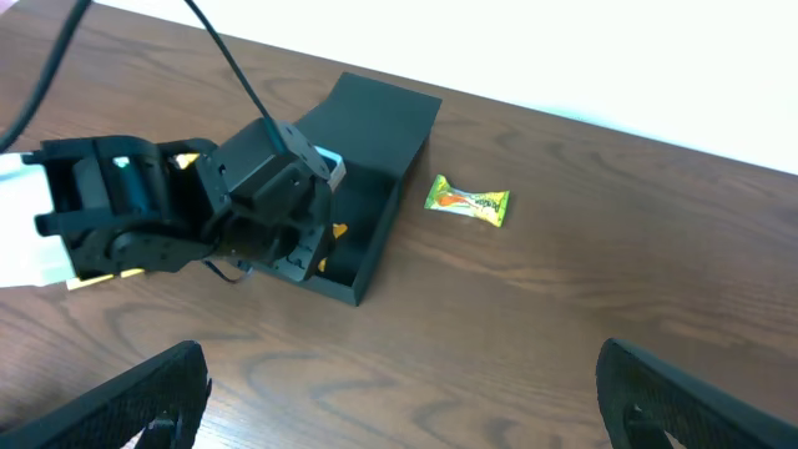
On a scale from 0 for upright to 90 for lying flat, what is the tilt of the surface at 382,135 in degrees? 62°
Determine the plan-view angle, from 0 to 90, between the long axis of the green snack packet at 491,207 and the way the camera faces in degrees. 77°
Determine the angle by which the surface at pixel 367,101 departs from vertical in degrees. 89°
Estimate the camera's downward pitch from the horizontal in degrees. 63°
